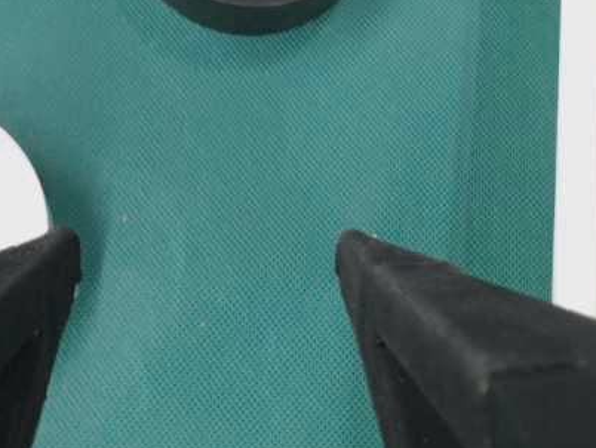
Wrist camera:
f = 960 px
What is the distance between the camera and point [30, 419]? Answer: 12.9 centimetres.
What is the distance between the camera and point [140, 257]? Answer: 25.8 centimetres.
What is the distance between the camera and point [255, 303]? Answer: 25.9 centimetres.
